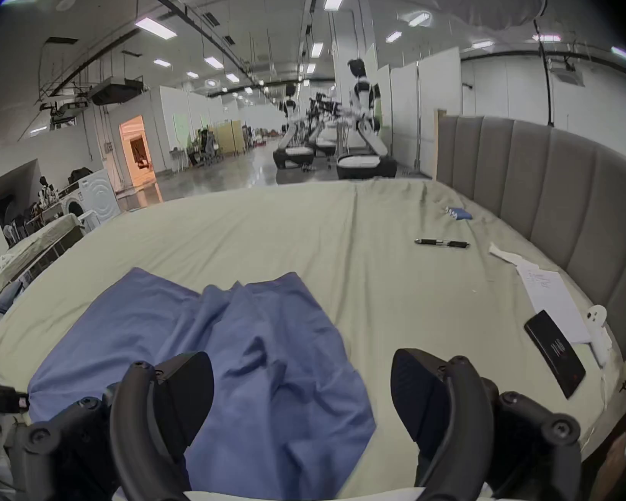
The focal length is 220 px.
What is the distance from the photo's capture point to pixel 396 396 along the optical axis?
0.09m

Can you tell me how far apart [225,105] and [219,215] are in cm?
827.0

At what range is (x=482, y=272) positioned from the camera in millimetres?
368

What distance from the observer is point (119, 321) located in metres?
0.29

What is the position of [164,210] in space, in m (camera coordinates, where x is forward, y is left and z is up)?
(0.885, 0.718, 0.202)

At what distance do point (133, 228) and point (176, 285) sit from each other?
63.0cm

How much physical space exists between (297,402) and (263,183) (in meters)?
3.29

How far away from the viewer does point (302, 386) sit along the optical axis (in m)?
0.21

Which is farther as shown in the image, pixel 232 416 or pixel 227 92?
pixel 227 92

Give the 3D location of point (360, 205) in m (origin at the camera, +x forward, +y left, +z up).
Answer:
(0.709, -0.159, 0.150)

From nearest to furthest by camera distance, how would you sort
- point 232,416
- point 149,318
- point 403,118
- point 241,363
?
1. point 232,416
2. point 241,363
3. point 149,318
4. point 403,118

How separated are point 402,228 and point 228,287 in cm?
44.7

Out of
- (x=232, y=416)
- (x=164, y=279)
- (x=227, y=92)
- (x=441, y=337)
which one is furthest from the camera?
(x=227, y=92)

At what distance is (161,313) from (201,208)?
613 mm

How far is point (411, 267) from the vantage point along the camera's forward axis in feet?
1.33

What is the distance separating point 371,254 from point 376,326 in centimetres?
19.3

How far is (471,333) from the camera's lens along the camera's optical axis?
0.844 ft

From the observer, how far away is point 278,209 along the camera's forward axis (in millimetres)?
720

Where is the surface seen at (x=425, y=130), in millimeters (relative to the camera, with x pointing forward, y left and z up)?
(2566, -1624, 1712)

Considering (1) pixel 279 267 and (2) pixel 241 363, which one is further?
(1) pixel 279 267

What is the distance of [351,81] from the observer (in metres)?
4.58

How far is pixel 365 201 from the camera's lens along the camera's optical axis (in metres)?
0.74
